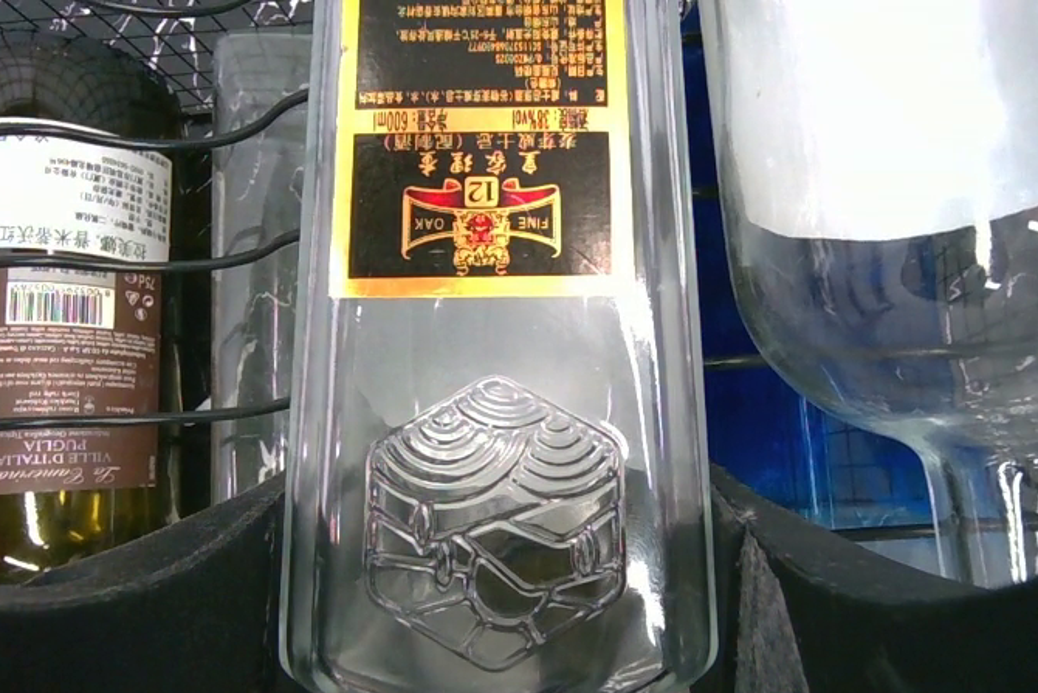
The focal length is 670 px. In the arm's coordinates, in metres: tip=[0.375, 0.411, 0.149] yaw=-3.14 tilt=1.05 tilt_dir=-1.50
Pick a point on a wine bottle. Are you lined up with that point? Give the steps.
Wine bottle: at (499, 465)
Going straight down, the gripper lands at: (509, 458)
Gap right in the image ≈ 0.007 m
Gap up in the image ≈ -0.004 m
Image right, in the arm's axes = (cos(yaw), sin(yaw)) = (cos(-3.14), sin(-3.14)) = (-1.000, -0.002)
Image up, in the arm's axes = (-sin(yaw), cos(yaw)) = (0.002, -1.000)
Move = gap right · image right + gap up · image up = 0.007 · (-1.000, -0.002) + (-0.004) · (0.002, -1.000) = (-0.007, 0.004) m
Target = tip + move = (0.375, 0.411) + (-0.007, 0.004) = (0.368, 0.415) m
Distance to move = √((-0.007)² + 0.004²) = 0.008 m
Lined up (within 0.02 m)? 0.008 < 0.02, so yes
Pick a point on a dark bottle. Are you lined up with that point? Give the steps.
Dark bottle: at (50, 310)
Going straight down, the gripper lands at: (509, 458)
Gap right in the image ≈ -0.159 m
Gap up in the image ≈ 0.051 m
Image right, in the arm's axes = (cos(yaw), sin(yaw)) = (cos(-3.14), sin(-3.14)) = (-1.000, -0.002)
Image up, in the arm's axes = (-sin(yaw), cos(yaw)) = (0.002, -1.000)
Move = gap right · image right + gap up · image up = -0.159 · (-1.000, -0.002) + 0.051 · (0.002, -1.000) = (0.159, -0.051) m
Target = tip + move = (0.375, 0.411) + (0.159, -0.051) = (0.534, 0.360) m
Distance to move = √(0.159² + (-0.051)²) = 0.167 m
Lined up (within 0.02 m)? 0.167 ≥ 0.02, so no
